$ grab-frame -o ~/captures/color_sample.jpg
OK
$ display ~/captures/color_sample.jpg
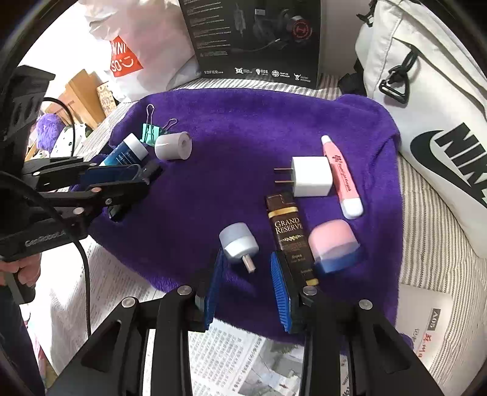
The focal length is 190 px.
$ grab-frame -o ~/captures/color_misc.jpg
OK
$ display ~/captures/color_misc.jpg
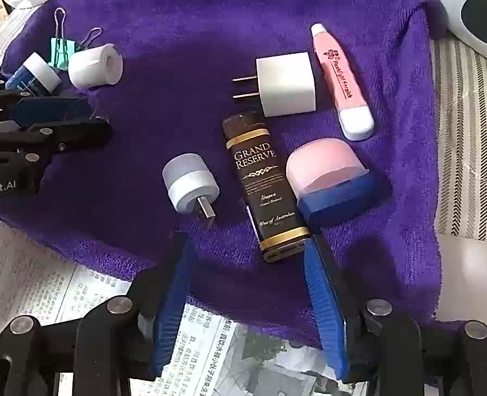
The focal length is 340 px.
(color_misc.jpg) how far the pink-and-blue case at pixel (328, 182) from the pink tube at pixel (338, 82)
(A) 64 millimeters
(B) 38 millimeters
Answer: A
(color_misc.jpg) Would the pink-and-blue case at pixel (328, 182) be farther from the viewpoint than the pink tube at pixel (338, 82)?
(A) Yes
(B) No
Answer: B
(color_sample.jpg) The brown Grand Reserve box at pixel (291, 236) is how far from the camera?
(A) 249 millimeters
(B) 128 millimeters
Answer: B
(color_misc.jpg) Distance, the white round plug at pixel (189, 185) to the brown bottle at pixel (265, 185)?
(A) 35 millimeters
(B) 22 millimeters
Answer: A
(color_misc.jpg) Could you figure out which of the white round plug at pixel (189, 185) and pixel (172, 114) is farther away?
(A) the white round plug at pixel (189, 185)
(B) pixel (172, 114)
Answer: B
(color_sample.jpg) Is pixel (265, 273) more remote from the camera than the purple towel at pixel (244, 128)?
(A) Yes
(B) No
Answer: B
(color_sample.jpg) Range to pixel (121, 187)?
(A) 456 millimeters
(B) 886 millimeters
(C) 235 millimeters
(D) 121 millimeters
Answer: D
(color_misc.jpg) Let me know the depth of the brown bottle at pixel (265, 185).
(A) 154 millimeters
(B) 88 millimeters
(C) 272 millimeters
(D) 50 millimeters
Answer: A
